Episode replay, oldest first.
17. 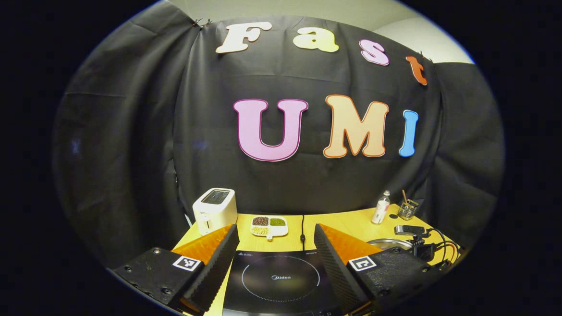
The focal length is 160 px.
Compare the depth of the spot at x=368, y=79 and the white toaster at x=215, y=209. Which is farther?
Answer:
the spot at x=368, y=79
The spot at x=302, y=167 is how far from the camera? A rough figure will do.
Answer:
674 millimetres
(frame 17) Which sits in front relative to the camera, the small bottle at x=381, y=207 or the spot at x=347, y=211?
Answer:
the small bottle at x=381, y=207
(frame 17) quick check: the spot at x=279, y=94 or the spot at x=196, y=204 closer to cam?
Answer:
the spot at x=196, y=204
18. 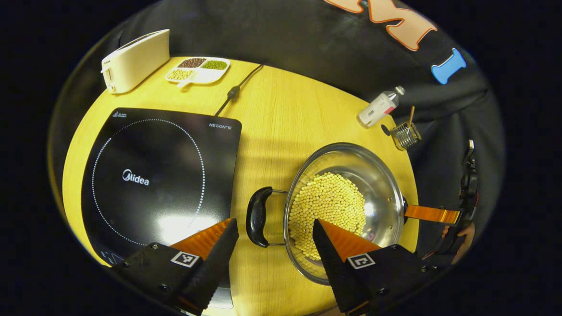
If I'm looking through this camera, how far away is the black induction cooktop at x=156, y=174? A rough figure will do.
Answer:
157 millimetres
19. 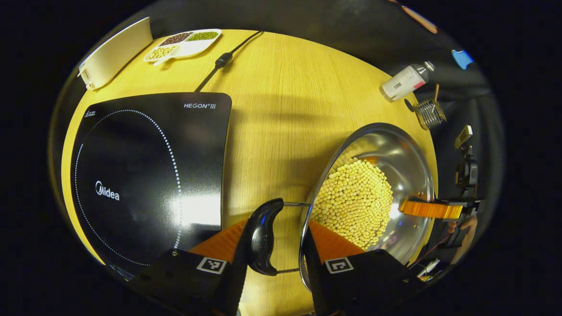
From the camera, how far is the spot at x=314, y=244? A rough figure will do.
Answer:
101 millimetres
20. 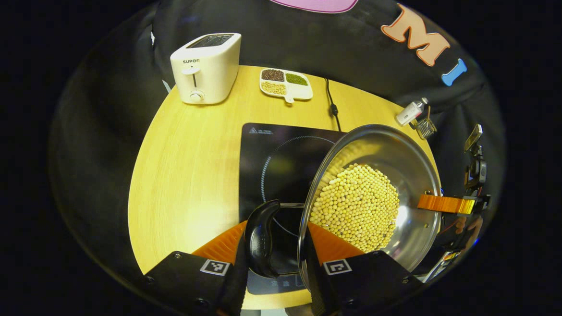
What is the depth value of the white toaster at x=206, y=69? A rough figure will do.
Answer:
170 millimetres
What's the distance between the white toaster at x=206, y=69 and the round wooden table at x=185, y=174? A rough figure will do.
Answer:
180 millimetres
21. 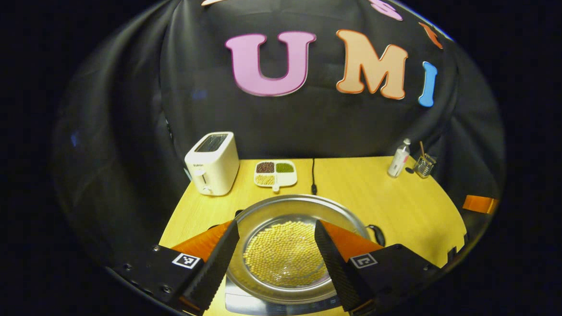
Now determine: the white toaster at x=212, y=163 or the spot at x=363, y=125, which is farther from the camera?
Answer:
the spot at x=363, y=125
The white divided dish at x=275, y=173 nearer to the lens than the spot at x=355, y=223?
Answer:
no
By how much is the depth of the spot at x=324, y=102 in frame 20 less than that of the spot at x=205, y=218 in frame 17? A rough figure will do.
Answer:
99 millimetres
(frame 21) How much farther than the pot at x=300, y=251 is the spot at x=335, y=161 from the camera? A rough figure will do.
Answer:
348 millimetres
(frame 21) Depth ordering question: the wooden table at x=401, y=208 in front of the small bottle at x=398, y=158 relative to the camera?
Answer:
yes
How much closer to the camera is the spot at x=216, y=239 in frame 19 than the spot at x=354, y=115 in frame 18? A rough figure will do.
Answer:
391 millimetres
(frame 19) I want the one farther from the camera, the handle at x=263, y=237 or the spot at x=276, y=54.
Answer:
the spot at x=276, y=54
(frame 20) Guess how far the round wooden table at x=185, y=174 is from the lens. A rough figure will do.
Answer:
194 millimetres
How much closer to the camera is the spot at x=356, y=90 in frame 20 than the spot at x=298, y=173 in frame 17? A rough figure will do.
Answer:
262 millimetres
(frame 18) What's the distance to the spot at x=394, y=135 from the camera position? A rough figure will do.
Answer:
524 millimetres
